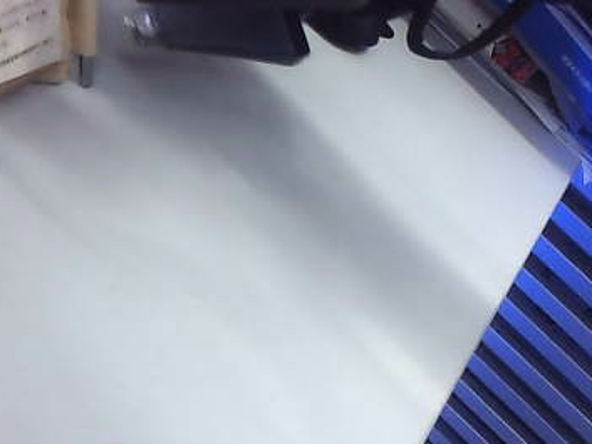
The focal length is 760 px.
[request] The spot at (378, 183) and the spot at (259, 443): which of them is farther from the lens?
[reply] The spot at (378, 183).
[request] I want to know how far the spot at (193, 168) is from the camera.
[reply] Estimated at 0.345 m.
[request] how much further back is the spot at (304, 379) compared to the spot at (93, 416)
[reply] Something like 0.057 m.
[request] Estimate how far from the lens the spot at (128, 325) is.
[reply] About 0.266 m from the camera.
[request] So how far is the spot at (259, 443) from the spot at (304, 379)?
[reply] 0.039 m
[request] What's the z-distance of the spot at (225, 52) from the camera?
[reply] 0.348 m or so.
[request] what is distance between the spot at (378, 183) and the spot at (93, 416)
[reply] Approximately 0.232 m.
